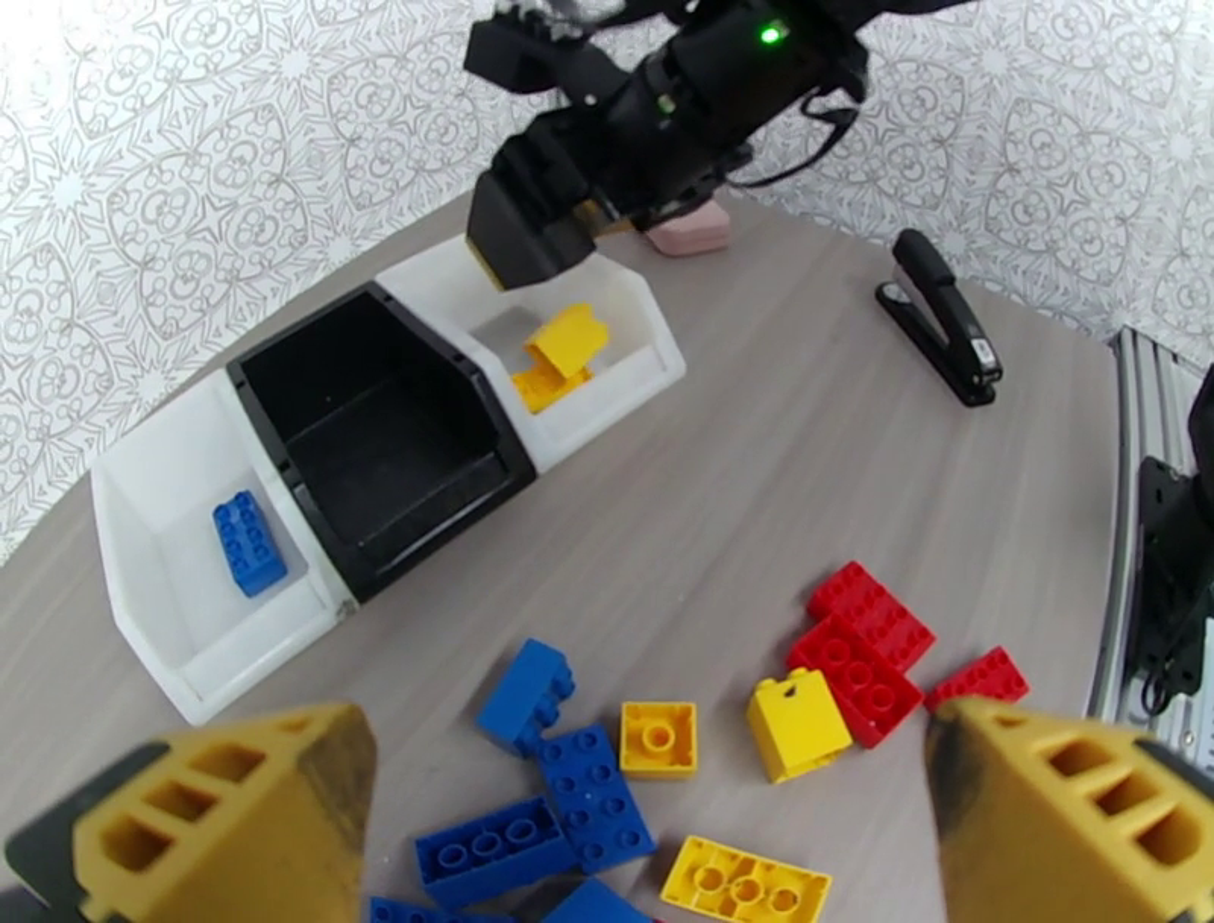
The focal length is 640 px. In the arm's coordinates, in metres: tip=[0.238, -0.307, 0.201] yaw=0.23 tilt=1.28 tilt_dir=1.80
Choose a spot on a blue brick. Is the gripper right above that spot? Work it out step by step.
Blue brick: at (600, 819)
Where the gripper would land: (644, 872)
Offset right in the picture ≈ -0.019 m
Offset up in the picture ≈ 0.022 m
Picture right, in the arm's axes = (cos(yaw), sin(yaw)) = (cos(0.23), sin(0.23)) = (0.974, 0.228)
Picture up, in the arm's axes = (-sin(yaw), cos(yaw)) = (-0.228, 0.974)
Move = offset right × picture right + offset up × picture up = -0.019 × (0.974, 0.228) + 0.022 × (-0.228, 0.974) = (-0.024, 0.017) m
New position = tip + move = (0.238, -0.307) + (-0.024, 0.017) = (0.214, -0.290) m
Distance to move = √((-0.024)² + 0.017²) = 0.029 m
Lined up (within 0.02 m)? 0.029 ≥ 0.02, so no
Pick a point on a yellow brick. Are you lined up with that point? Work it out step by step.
Yellow brick: at (798, 729)
Where the gripper would land: (644, 872)
Offset right in the picture ≈ 0.064 m
Offset up in the picture ≈ 0.056 m
Picture right, in the arm's axes = (cos(yaw), sin(yaw)) = (cos(0.23), sin(0.23)) = (0.974, 0.228)
Picture up, in the arm's axes = (-sin(yaw), cos(yaw)) = (-0.228, 0.974)
Move = offset right × picture right + offset up × picture up = 0.064 × (0.974, 0.228) + 0.056 × (-0.228, 0.974) = (0.050, 0.069) m
New position = tip + move = (0.238, -0.307) + (0.050, 0.069) = (0.288, -0.238) m
Distance to move = √(0.050² + 0.069²) = 0.085 m
Lined up (within 0.02 m)? 0.085 ≥ 0.02, so no
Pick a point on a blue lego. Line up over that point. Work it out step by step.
Blue lego: at (255, 562)
Where the gripper would land: (644, 872)
Offset right in the picture ≈ -0.220 m
Offset up in the picture ≈ 0.141 m
Picture right, in the arm's axes = (cos(yaw), sin(yaw)) = (cos(0.23), sin(0.23)) = (0.974, 0.228)
Picture up, in the arm's axes = (-sin(yaw), cos(yaw)) = (-0.228, 0.974)
Move = offset right × picture right + offset up × picture up = -0.220 × (0.974, 0.228) + 0.141 × (-0.228, 0.974) = (-0.246, 0.087) m
New position = tip + move = (0.238, -0.307) + (-0.246, 0.087) = (-0.008, -0.220) m
Distance to move = √((-0.246)² + 0.087²) = 0.261 m
Lined up before moving (within 0.02 m)? 0.261 ≥ 0.02, so no
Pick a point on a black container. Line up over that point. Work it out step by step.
Black container: at (389, 437)
Where the gripper would land: (644, 872)
Offset right in the picture ≈ -0.165 m
Offset up in the picture ≈ 0.255 m
Picture right, in the arm's axes = (cos(yaw), sin(yaw)) = (cos(0.23), sin(0.23)) = (0.974, 0.228)
Picture up, in the arm's axes = (-sin(yaw), cos(yaw)) = (-0.228, 0.974)
Move = offset right × picture right + offset up × picture up = -0.165 × (0.974, 0.228) + 0.255 × (-0.228, 0.974) = (-0.219, 0.211) m
New position = tip + move = (0.238, -0.307) + (-0.219, 0.211) = (0.019, -0.096) m
Distance to move = √((-0.219)² + 0.211²) = 0.304 m
Lined up before moving (within 0.02 m)? 0.304 ≥ 0.02, so no
